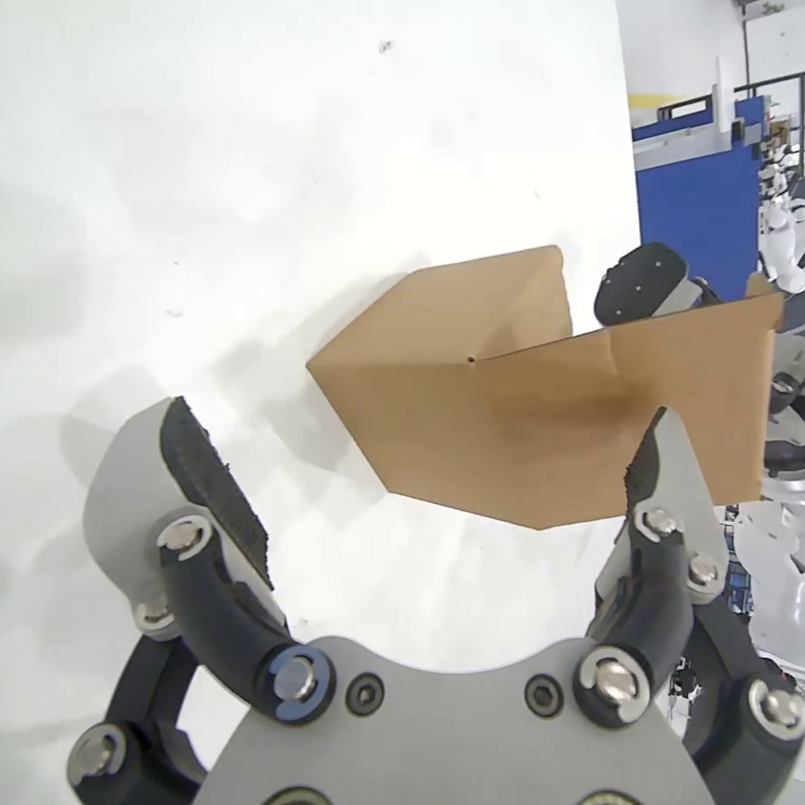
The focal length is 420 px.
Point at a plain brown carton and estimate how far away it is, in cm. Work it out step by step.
Position in the image: (463, 382)
Endpoints: (311, 359), (766, 413)
Size in pixels = sqrt((766 - 311)**2 + (413 - 359)**2) = 458 px
Actual size ~ 15.8 cm
Distance from the camera = focal length * actual size / size in pixels = 420 * 15.8 / 458 = 14.5 cm
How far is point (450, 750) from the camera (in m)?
0.052
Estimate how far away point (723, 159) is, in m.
0.913
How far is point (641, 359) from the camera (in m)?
0.122
